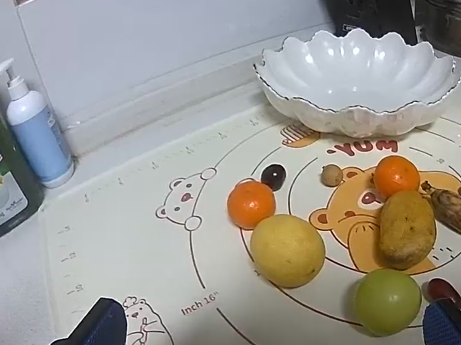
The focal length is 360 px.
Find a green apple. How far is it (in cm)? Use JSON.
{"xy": [386, 302], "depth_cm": 22.6}
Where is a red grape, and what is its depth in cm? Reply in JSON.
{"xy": [443, 289], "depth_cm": 25.0}
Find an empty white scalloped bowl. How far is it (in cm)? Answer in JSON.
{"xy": [358, 81], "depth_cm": 54.3}
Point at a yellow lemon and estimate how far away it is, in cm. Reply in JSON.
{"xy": [287, 250], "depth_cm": 26.1}
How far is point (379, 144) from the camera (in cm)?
42.7
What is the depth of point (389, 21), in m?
0.567
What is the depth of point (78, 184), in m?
0.437
